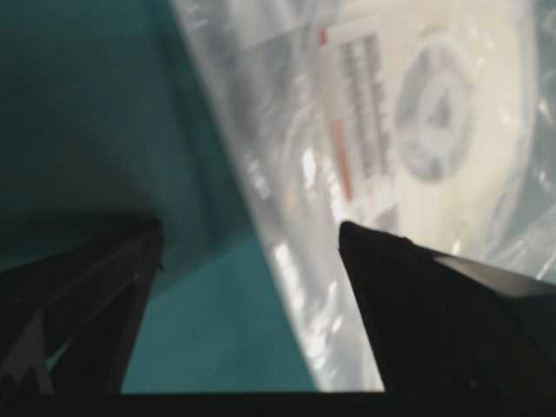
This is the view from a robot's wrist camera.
The camera's distance to pixel <552, 217> comes out to 33.5 centimeters.
The camera's distance to pixel <405, 189> comes out to 23.1 centimeters.
The camera's distance to pixel <383, 337> comes out to 13.9 centimeters.
The camera's distance to pixel <365, 138> comes out to 20.9 centimeters.
The camera's distance to pixel <159, 22> comes out to 14.7 centimeters.
